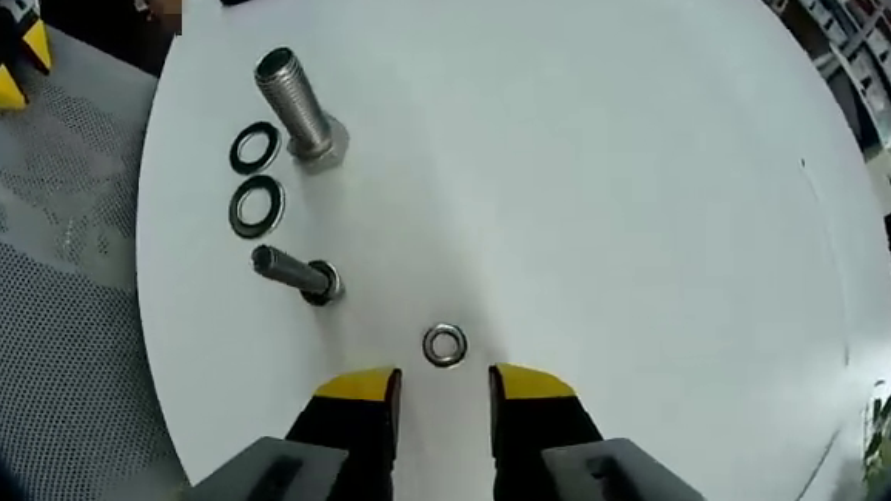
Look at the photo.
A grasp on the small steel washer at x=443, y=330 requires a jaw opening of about 1.9 cm.
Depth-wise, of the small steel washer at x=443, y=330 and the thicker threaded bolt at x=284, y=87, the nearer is the thicker threaded bolt.
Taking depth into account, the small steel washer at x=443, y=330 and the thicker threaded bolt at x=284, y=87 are 11.9 cm apart.
